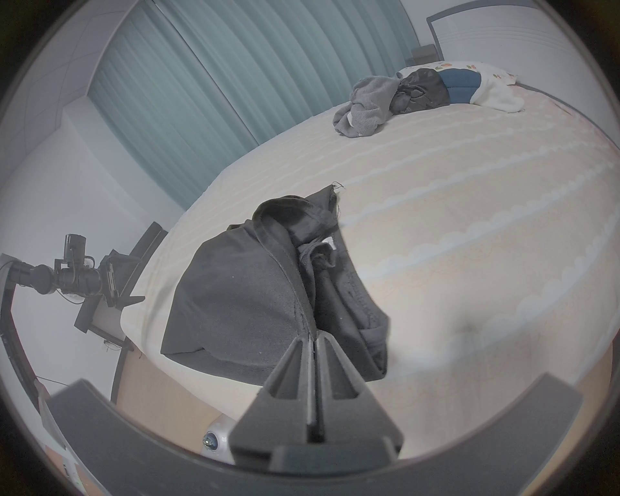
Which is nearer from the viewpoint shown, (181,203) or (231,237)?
(231,237)

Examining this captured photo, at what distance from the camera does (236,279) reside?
0.185 metres

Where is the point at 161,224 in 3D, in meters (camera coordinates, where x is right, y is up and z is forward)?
(-2.043, 0.323, 1.840)

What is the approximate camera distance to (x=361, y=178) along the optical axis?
22.8cm

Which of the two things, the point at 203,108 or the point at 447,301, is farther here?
the point at 203,108

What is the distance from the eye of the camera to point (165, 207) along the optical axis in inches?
73.96

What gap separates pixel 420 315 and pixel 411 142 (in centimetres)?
28.0

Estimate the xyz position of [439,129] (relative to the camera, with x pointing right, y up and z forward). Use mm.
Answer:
(239, 218, 220)

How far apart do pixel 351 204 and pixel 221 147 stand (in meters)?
1.887

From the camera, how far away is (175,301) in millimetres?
224

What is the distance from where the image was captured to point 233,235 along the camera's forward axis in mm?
246

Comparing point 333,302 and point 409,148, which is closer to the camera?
point 333,302

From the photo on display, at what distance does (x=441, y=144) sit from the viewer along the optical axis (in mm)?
193

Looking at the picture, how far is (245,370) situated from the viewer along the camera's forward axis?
0.395 ft

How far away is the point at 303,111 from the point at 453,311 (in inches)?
65.99

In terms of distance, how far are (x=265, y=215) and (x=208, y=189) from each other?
1109 mm

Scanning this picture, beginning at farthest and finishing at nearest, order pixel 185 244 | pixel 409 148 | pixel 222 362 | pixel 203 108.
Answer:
pixel 203 108 > pixel 185 244 > pixel 409 148 > pixel 222 362

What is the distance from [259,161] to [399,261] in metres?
0.732

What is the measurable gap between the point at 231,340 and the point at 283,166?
1.432ft

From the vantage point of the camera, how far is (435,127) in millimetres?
229

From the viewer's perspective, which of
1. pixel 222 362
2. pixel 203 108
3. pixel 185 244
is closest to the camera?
pixel 222 362

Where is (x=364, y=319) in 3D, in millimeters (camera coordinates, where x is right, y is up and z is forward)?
(39, -50, 110)

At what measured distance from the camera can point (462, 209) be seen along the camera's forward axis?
123mm
